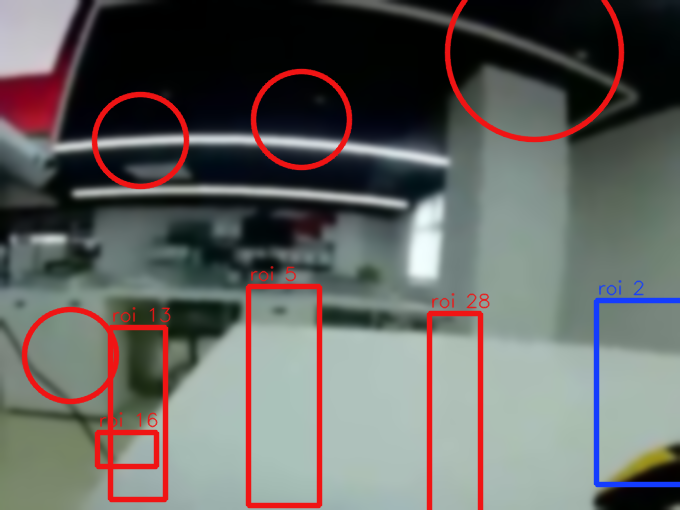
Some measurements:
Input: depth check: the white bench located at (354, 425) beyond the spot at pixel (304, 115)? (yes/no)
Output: no
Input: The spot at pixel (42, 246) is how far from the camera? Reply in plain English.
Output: Roughly 4.15 metres from the viewpoint.
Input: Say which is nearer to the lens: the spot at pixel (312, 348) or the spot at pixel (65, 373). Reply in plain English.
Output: The spot at pixel (312, 348), it seems.
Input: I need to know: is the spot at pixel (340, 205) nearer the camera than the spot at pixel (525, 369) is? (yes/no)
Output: no
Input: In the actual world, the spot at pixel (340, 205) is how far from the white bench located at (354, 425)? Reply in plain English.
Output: Straight line: 4.96 metres.
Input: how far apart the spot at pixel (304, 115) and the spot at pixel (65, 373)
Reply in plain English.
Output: I get 3.21 metres.
